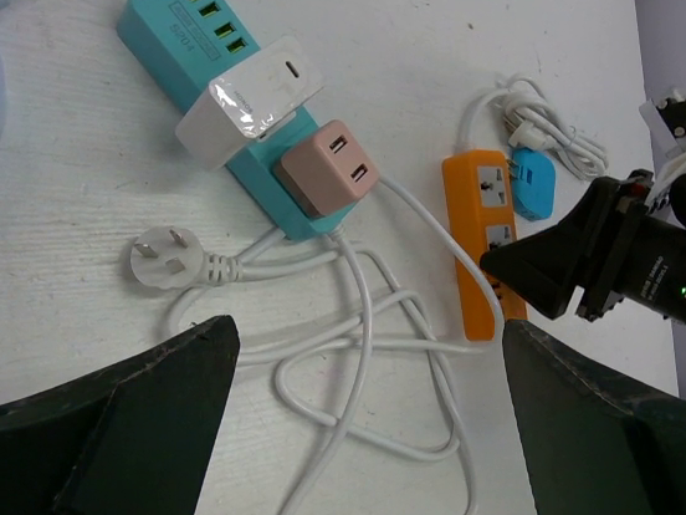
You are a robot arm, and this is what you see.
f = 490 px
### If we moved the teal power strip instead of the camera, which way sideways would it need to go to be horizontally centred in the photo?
Right.

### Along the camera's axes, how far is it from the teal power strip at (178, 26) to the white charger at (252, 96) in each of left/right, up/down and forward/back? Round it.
Right: 0.05 m / down: 0.05 m / back: 0.04 m.

